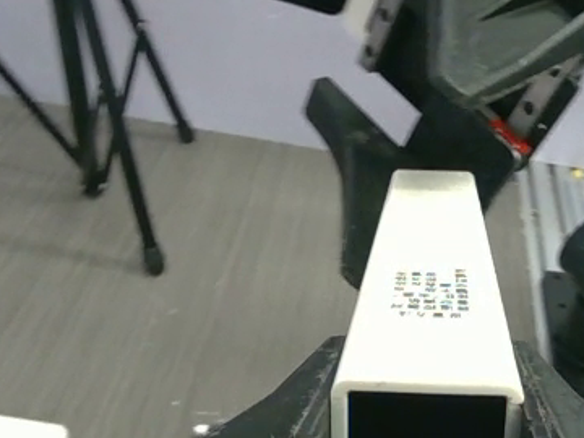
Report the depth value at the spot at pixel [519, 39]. Around 21.6 cm.
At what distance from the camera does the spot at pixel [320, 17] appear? Around 76.4 cm.
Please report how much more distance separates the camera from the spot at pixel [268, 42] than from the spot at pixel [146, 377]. Around 22.2 cm.
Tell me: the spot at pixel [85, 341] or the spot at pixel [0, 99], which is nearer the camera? The spot at pixel [85, 341].
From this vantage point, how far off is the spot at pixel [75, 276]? Around 65.0 cm.
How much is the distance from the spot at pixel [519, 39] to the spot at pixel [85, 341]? Around 47.0 cm.
